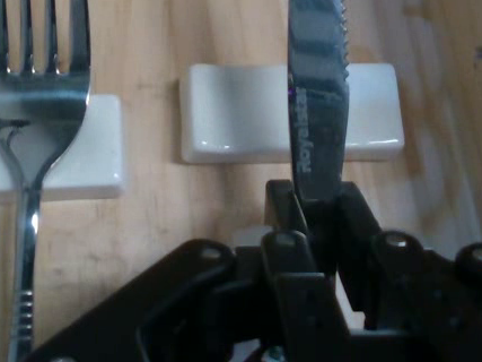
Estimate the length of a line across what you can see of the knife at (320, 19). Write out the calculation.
Real span ≈ 1.4 cm
Opposite edges: (288, 19), (344, 19)
Span in the image = 344 − 288 = 56 px
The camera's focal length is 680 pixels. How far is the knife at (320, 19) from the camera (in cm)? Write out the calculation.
Depth = focal length × real span ÷ span in the image = 680 × 1.4 ÷ 56 = 17.0 cm
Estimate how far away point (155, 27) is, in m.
0.25
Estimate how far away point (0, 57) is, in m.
0.22
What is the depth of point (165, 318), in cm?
11.9
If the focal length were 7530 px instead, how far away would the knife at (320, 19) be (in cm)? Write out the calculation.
Depth = focal length × real span ÷ span in the image = 7530 × 1.4 ÷ 56 = 188.2 cm
